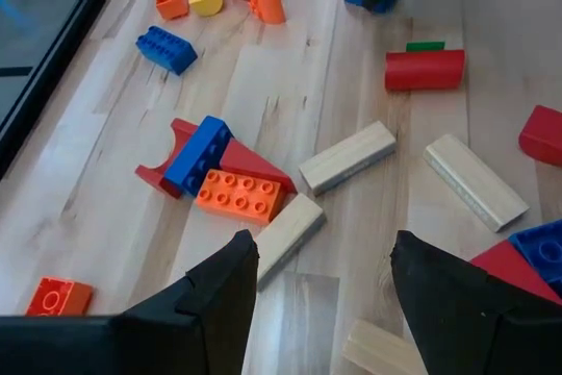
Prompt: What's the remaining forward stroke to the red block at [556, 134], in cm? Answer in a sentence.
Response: Ignoring sideways offset, the red block at [556, 134] is ahead of the fingertips along the approach axis by 13.3 cm.

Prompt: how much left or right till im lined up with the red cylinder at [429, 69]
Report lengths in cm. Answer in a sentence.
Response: The off-center distance of the red cylinder at [429, 69] from the gripper centerline is 10.0 cm to the right.

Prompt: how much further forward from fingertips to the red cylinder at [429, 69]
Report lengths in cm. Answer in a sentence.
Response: Counting only the direction the gripper points, the red cylinder at [429, 69] is ahead of the jaw tips by 19.4 cm.

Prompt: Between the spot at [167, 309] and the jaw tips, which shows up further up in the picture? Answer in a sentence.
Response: In the picture, the jaw tips appear further up.

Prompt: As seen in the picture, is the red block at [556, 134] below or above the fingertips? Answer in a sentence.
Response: The red block at [556, 134] appears above the fingertips in the picture.

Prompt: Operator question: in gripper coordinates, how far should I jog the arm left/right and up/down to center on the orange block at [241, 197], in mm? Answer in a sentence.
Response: The alignment correction needed for the orange block at [241, 197] in the tool frame is 49 mm to the left and 37 mm down.

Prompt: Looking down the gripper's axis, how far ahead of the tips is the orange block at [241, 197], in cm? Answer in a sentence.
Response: The fingertips would draw level with the orange block at [241, 197] after a forward move of 14.2 cm.

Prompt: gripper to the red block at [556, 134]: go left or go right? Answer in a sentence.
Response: Relative to the end effector, the red block at [556, 134] falls on the right.

